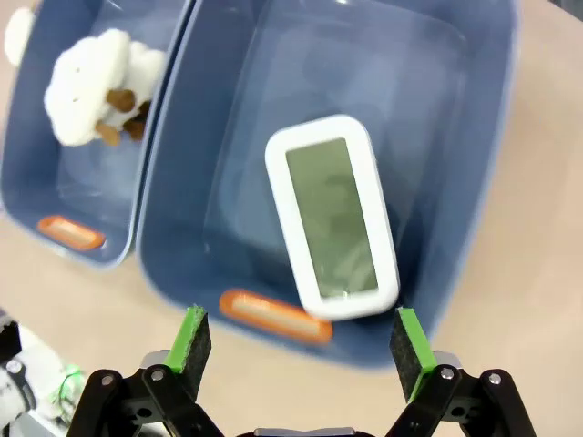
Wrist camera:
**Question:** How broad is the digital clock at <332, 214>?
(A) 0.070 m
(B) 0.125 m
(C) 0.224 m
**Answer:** (A)

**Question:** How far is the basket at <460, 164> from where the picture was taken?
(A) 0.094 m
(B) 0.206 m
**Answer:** (B)

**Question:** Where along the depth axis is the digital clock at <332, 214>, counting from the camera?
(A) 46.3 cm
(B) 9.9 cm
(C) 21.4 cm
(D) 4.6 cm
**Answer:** (C)

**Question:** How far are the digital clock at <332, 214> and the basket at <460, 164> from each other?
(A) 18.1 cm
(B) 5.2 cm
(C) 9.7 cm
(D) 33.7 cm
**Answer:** (C)

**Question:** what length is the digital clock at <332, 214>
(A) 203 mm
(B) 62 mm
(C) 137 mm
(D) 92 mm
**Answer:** (C)

